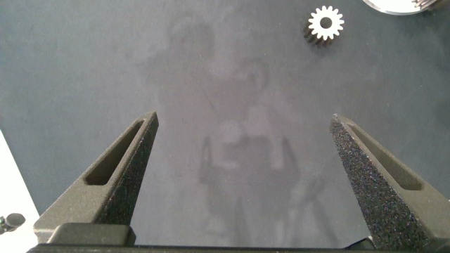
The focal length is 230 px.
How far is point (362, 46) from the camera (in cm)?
29.9
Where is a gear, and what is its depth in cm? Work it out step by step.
Location: (324, 27)
Edge pixels: (309, 19), (339, 33)
Size in the image = sqrt((339 - 309)^2 + (33 - 19)^2) = 33 px
Physical size ≈ 4.0 cm
Distance from the camera = focal length * physical size / size in the image = 230 * 4.0 / 33 = 27.9 cm
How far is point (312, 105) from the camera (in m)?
0.304
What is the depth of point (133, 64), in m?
0.322
